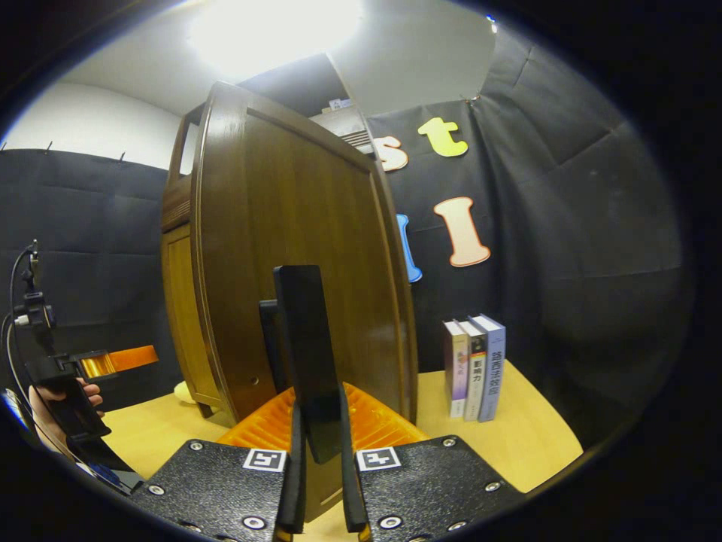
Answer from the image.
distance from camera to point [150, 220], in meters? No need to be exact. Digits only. 0.94
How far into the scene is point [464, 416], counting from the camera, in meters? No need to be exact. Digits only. 0.40
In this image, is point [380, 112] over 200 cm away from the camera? Nope.
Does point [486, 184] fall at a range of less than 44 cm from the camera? Nope.
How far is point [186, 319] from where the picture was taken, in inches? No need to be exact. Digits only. 17
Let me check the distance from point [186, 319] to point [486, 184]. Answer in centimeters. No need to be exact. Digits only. 117
